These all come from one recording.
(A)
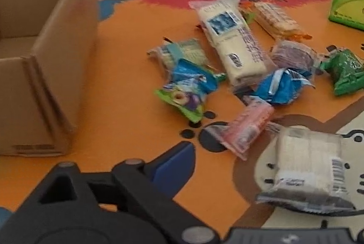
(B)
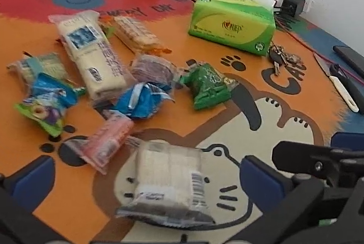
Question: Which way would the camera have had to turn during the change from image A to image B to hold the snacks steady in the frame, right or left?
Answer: left

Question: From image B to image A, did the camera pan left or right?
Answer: left

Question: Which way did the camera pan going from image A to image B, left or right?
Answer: right

